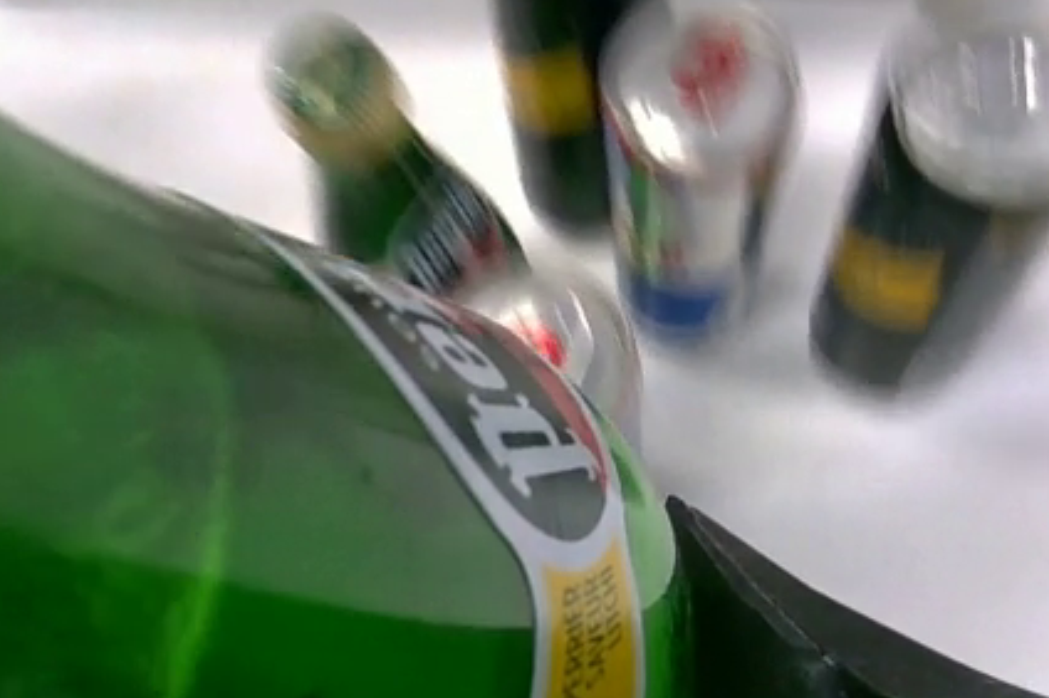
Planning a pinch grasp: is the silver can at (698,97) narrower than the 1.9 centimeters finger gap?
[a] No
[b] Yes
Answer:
a
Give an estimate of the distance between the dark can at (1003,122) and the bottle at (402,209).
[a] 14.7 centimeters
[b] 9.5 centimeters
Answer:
a
